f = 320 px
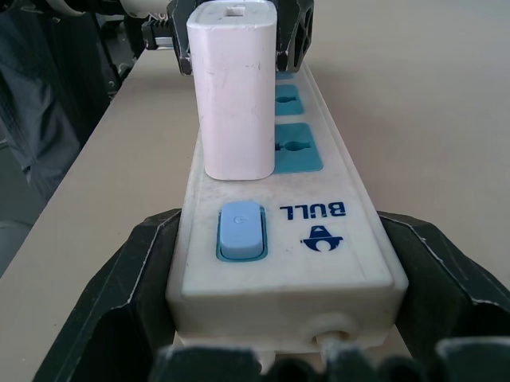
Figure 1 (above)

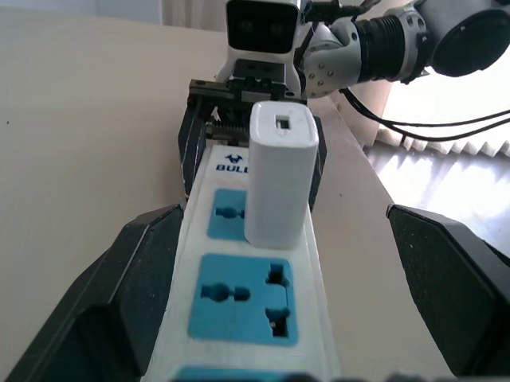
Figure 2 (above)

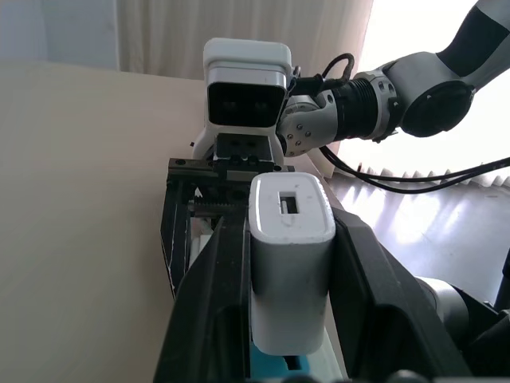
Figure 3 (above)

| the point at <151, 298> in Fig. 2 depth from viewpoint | 7.6 cm |
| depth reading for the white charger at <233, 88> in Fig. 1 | 7.8 cm |
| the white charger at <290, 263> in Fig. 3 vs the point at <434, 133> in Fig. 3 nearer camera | the white charger at <290, 263> in Fig. 3 |
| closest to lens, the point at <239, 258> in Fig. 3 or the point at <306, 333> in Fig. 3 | the point at <239, 258> in Fig. 3 |
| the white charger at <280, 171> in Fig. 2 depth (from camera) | 10.7 cm |
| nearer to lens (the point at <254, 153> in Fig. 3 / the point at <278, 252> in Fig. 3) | the point at <278, 252> in Fig. 3 |
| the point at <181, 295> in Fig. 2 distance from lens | 10.3 cm |
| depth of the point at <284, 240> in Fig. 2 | 12.2 cm |
